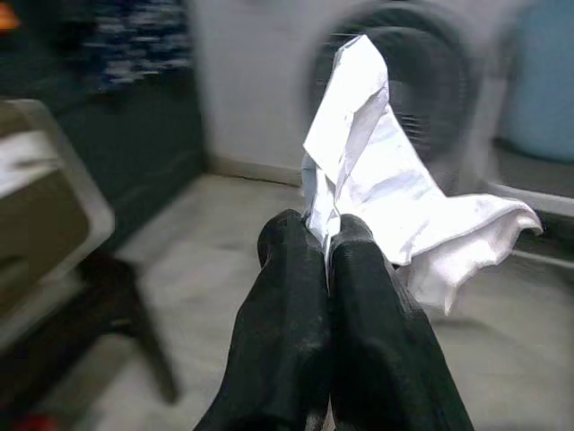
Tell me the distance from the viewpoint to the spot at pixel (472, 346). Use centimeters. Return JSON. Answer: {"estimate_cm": 91.8}
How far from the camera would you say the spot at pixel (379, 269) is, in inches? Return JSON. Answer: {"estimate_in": 2.7}
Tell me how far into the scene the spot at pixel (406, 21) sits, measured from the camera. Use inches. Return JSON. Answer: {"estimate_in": 19.2}
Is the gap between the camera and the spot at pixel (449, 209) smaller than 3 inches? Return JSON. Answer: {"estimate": false}
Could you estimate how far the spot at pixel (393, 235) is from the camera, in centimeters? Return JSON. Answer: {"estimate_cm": 12.4}
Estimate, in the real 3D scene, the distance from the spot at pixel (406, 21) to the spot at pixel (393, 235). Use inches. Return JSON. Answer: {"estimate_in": 18.5}
